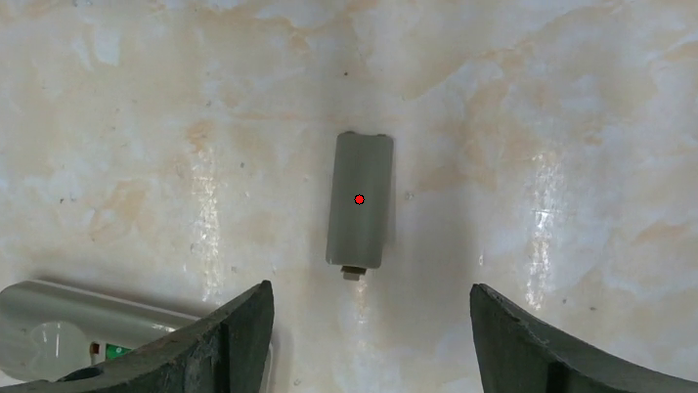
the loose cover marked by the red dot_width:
3 cm
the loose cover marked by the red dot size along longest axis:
6 cm
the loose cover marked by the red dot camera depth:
18 cm
